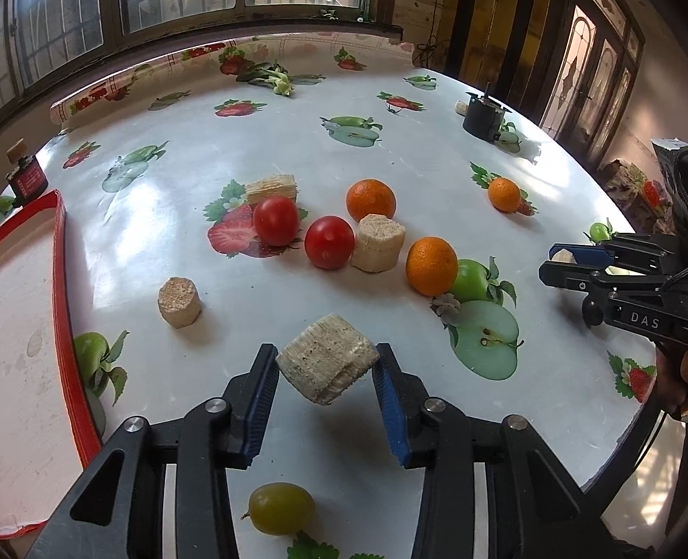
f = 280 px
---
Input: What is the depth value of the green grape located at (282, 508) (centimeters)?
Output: Roughly 8 cm
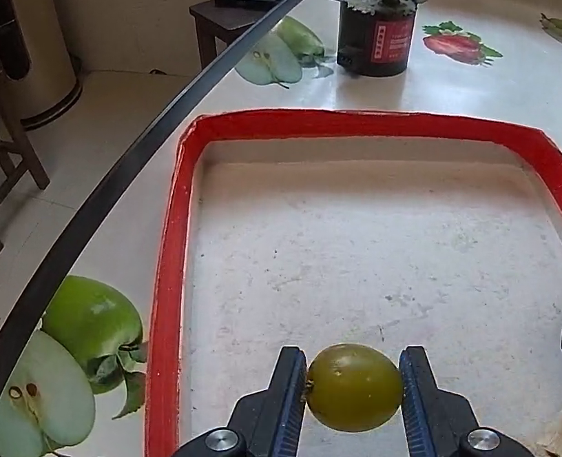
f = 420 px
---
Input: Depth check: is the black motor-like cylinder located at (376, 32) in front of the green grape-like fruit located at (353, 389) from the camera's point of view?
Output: No
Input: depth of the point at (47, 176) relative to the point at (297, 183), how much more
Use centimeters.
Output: Roughly 117 cm
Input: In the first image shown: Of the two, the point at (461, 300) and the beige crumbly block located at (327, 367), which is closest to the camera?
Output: The beige crumbly block located at (327, 367)
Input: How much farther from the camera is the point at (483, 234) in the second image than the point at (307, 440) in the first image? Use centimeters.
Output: 8 cm
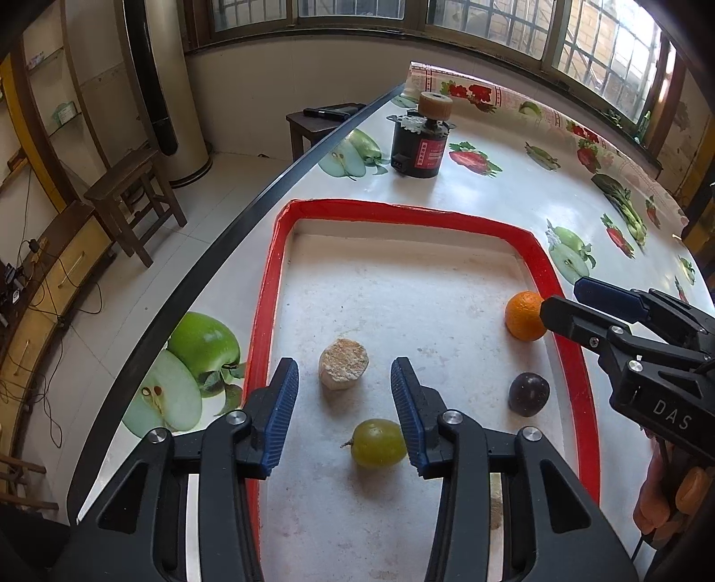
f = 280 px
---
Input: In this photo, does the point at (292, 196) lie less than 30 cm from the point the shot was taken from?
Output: Yes
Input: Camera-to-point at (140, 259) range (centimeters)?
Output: Roughly 108 cm
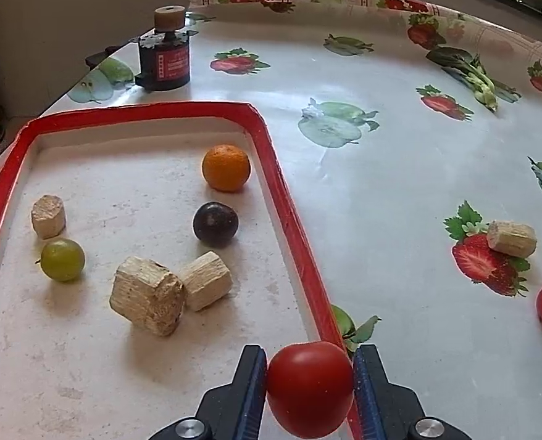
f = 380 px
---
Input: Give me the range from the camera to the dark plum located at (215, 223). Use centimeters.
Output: Roughly 23 cm
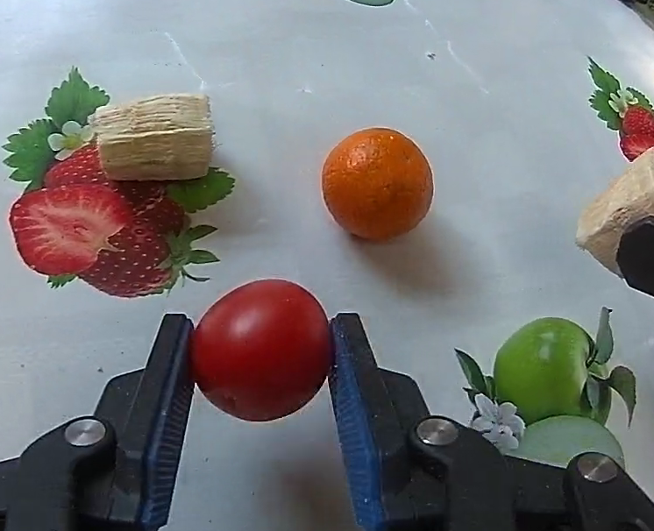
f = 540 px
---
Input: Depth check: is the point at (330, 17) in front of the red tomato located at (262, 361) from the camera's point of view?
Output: No
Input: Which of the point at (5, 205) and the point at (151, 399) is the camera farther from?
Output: The point at (5, 205)
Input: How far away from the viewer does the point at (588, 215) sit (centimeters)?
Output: Roughly 14 cm
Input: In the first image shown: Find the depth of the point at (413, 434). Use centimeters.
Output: Roughly 7 cm
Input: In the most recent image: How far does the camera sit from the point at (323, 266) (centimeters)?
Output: Roughly 17 cm
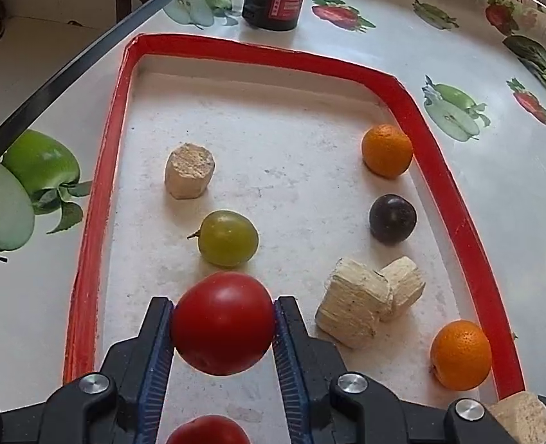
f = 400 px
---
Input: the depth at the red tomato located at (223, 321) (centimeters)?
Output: Roughly 11 cm
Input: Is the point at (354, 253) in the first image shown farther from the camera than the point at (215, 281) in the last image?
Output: Yes
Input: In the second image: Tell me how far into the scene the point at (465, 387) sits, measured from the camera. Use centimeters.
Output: Roughly 15 cm
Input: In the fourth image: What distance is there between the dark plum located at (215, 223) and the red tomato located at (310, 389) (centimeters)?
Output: Roughly 14 cm
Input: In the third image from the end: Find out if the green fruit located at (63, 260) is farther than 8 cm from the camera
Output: Yes
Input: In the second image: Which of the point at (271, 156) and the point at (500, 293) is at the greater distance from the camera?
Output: The point at (271, 156)
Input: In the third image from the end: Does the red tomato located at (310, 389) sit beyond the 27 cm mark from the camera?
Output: No
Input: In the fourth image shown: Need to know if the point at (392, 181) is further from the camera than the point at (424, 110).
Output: No
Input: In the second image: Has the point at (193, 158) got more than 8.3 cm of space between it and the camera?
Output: Yes
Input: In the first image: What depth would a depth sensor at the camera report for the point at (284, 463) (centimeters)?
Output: Roughly 11 cm
